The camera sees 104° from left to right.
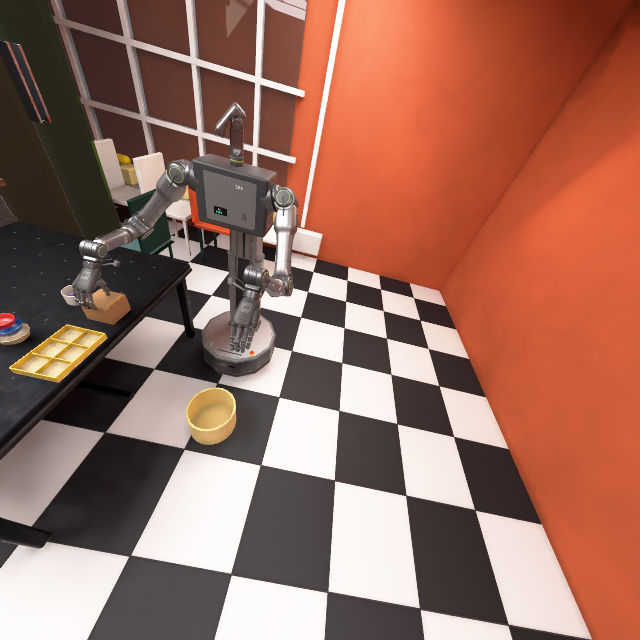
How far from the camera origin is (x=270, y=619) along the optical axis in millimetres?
1155

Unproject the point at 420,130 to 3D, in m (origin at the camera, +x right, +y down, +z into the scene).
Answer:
(1.082, -2.041, 2.647)

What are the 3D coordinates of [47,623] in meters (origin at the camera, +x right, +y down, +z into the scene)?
(-1.131, 1.260, 1.021)

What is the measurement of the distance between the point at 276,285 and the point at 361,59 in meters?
2.733

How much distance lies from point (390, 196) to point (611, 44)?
6.653 ft

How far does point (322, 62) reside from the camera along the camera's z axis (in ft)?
7.875

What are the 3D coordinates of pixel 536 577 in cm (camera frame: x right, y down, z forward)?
(131.5, 156.4, 149.3)

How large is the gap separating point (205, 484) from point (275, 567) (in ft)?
1.897

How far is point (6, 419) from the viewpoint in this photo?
0.881 m

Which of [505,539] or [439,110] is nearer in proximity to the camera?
[505,539]

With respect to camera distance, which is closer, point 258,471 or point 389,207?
point 258,471

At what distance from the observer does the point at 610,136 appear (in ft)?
6.239

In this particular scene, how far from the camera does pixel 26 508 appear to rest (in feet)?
4.073

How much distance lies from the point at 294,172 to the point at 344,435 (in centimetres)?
299.6

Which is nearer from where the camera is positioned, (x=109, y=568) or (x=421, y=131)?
(x=109, y=568)

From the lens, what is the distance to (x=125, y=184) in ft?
10.303

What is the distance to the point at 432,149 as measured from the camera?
8.992ft

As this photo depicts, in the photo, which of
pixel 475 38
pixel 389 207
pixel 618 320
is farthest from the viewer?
pixel 389 207

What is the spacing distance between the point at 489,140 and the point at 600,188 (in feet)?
4.041

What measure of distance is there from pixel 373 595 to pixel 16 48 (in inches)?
152.99

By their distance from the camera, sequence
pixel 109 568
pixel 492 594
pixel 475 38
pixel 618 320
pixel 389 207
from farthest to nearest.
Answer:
pixel 389 207, pixel 475 38, pixel 618 320, pixel 492 594, pixel 109 568

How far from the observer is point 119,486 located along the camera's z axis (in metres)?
1.379

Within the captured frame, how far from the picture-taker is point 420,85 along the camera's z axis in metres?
2.424
